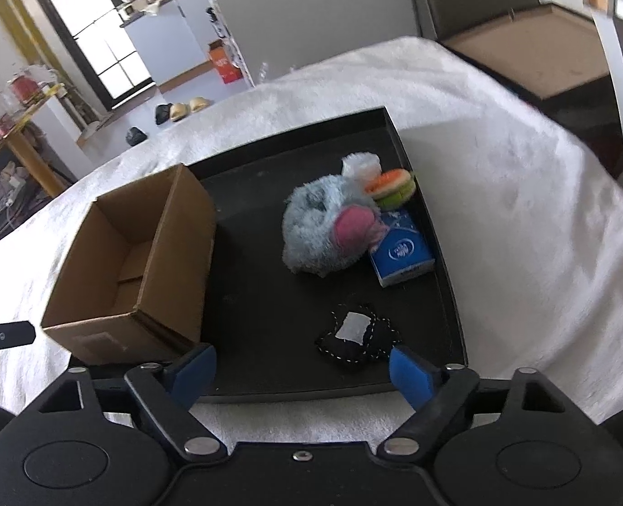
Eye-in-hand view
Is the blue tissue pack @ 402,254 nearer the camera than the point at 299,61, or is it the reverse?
The blue tissue pack @ 402,254.

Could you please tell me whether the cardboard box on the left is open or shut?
The cardboard box is open.

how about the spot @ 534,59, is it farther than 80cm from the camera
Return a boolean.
False

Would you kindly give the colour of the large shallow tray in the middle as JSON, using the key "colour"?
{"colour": "black"}

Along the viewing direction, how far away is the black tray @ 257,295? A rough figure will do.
32cm.

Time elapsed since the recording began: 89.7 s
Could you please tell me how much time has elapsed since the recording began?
The elapsed time is 89.7 seconds.

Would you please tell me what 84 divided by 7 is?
84 divided by 7 is 12.

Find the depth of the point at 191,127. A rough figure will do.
64cm.

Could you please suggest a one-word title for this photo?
Sorting

